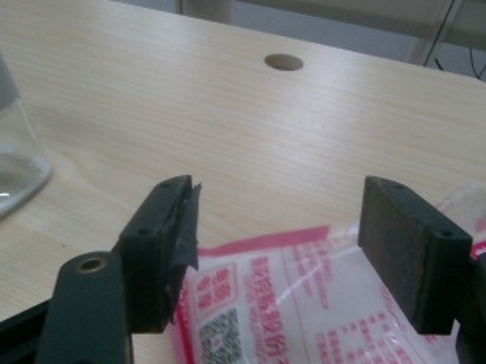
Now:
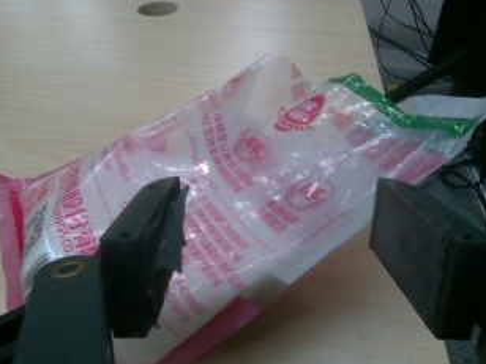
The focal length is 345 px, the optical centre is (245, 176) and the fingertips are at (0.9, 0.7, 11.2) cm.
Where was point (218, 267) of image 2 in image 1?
out of view
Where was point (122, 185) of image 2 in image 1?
[321, 315]
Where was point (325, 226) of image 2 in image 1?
out of view
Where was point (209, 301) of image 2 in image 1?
out of view
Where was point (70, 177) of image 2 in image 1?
[260, 285]
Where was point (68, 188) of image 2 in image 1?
[263, 303]
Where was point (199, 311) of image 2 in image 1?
out of view
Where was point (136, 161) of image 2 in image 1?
[334, 289]
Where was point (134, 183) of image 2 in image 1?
[330, 315]
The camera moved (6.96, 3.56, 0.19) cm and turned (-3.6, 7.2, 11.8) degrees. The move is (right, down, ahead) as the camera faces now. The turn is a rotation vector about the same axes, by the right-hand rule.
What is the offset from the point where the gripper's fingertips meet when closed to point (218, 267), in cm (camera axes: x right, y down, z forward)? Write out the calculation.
Match in image 1: out of view, so can't triangulate
Depth by eye ≈ 12.1 cm
Right of the camera = (x − centre x) × depth ÷ focal length = (218 − 245) × 12.1 ÷ 345 = -0.9 cm
Down from the camera = (y − centre y) × depth ÷ focal length = (267 − 176) × 12.1 ÷ 345 = 3.2 cm
From the fingertips = (right, down, depth) − fingertips = (-0.9, 3.2, 12.1) − (0.9, 0.7, 11.2) = (-1.8, 2.5, 0.9) cm
Between the fingers? no
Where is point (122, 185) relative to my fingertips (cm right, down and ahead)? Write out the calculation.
Match in image 1: (321, 315)
Lens distortion: small
With the camera's turn undone = (321, 315) rotated by (3.6, -7.2, -11.8) degrees = (299, 274)
Shift in x = 299 − 122 = 177 px
Pixels from centre = 299 − 245 = 54 px
Depth = (focal length × move right − pixels from centre × move ahead) ÷ shift = (345 × 6.96 − 54 × 0.19) ÷ 177 = (2401.2 − 10.26) ÷ 177 = 2390.94 ÷ 177 = 13.5 cm
Right of the camera = (x − centre x) × depth ÷ focal length = (122 − 245) × 13.5 ÷ 345 = -4.8 cm
Down from the camera = (y − centre y) × depth ÷ focal length = (185 − 176) × 13.5 ÷ 345 = 0.4 cm
From the fingertips = (right, down, depth) − fingertips = (-4.8, 0.4, 13.5) − (0.9, 0.7, 11.2) = (-5.7, -0.3, 2.3) cm
Between the fingers? no
